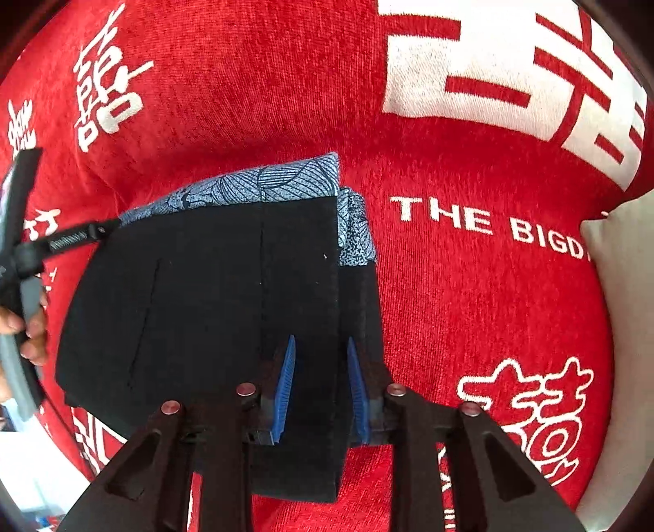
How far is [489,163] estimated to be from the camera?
0.530ft

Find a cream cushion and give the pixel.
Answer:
[625,327]

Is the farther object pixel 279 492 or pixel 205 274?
pixel 205 274

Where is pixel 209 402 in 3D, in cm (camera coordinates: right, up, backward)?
(-3.6, -4.0, -6.9)

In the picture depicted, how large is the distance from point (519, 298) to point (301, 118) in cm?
21.1

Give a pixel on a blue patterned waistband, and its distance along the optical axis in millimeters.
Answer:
(261, 184), 128 millimeters

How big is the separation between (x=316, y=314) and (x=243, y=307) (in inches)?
1.39

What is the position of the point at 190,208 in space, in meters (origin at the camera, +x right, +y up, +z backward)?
(-0.084, 0.046, -0.143)

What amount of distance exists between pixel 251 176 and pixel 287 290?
2.71 inches

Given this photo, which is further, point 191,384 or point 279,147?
point 279,147

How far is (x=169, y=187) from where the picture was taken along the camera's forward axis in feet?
0.791

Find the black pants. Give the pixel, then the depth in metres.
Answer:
(204, 303), 0.121 metres

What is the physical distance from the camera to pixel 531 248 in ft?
0.518

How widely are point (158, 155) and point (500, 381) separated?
35.1cm

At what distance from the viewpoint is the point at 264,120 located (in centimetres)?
16.0

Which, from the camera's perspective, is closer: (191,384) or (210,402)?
(210,402)

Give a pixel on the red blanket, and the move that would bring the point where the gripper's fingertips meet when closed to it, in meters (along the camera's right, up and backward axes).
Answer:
(469, 310), offset (0.102, 0.015, -0.021)

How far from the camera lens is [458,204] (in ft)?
0.587

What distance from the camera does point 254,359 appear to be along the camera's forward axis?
109mm

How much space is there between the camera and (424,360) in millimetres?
144

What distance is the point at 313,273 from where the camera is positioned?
117 mm
